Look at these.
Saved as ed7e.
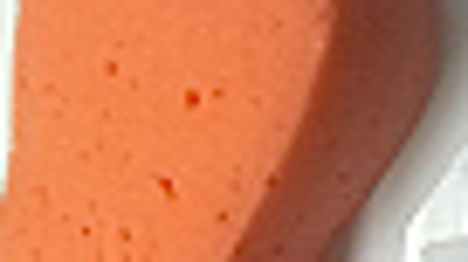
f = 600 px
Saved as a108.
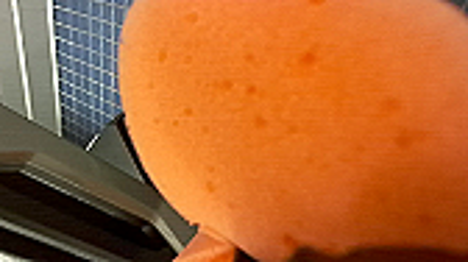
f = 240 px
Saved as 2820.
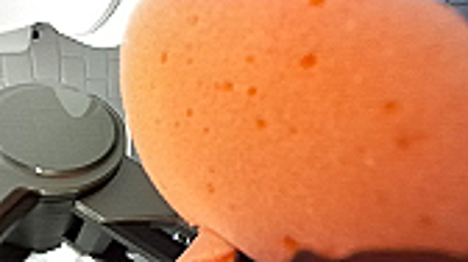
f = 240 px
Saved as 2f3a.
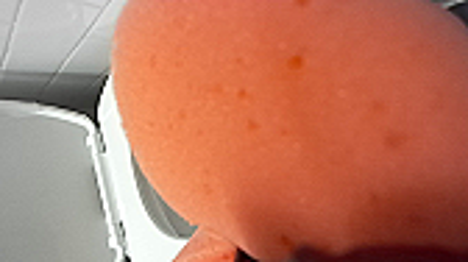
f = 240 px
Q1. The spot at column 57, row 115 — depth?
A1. 0.45 m

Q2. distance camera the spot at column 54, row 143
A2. 0.44 m

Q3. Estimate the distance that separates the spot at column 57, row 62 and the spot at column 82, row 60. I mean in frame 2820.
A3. 0.08 m

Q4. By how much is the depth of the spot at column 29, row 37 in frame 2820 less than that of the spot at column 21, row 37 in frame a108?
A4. 0.15 m

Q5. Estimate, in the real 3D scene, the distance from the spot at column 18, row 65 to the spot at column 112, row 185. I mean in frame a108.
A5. 0.88 m

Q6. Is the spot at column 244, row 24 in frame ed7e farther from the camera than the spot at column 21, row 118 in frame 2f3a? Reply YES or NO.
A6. NO

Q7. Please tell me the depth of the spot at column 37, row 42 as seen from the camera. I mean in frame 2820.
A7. 0.75 m

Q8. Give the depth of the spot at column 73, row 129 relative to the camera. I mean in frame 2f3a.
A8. 0.46 m

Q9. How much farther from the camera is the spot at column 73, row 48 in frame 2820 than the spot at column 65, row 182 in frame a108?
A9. 0.59 m

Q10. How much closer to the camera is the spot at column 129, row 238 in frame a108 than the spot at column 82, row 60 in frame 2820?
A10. 0.60 m

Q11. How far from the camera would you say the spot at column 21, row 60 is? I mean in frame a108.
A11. 0.82 m

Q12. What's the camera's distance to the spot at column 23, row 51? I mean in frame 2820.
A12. 0.73 m

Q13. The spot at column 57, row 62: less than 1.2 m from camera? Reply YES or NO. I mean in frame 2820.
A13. YES

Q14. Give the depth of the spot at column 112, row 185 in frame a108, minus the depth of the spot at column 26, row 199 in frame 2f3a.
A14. -0.16 m

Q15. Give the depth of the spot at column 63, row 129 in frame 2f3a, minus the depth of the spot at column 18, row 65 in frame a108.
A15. -0.38 m

